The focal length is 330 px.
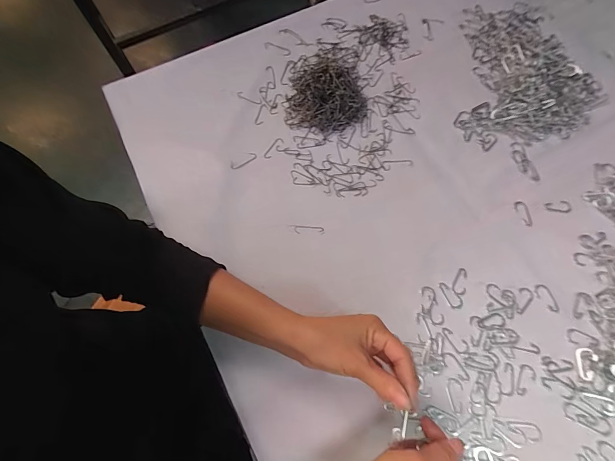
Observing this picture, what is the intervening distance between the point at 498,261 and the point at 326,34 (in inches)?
18.00

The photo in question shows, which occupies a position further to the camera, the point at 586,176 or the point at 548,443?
the point at 586,176

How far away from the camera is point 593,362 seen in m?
0.376

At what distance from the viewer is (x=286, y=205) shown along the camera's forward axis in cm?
45.6

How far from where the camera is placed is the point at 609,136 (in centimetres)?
48.5

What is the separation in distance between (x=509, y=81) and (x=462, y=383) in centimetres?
46.6

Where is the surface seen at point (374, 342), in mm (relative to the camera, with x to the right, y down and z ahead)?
(62, 103, 301)

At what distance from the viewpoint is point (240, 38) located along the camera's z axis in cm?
57.1

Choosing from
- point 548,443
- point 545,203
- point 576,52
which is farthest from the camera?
point 576,52

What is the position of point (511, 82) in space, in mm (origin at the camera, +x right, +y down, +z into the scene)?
(326, -237, 521)

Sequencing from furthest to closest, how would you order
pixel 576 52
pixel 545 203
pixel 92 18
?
pixel 92 18 → pixel 576 52 → pixel 545 203

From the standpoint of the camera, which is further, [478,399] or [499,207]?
[499,207]

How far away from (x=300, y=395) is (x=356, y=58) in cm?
52.0

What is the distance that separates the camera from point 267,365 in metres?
0.373

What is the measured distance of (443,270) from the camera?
419 mm

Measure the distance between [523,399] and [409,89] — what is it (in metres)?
0.453

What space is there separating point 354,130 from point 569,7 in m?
0.485

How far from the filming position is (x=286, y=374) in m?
0.373

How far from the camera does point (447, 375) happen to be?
37.5cm

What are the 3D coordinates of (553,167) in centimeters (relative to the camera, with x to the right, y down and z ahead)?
(35.7, -9.1, 47.1)

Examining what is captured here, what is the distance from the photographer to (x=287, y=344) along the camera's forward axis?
0.299 meters

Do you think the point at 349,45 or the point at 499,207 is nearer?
the point at 499,207

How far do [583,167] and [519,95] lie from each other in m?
0.140
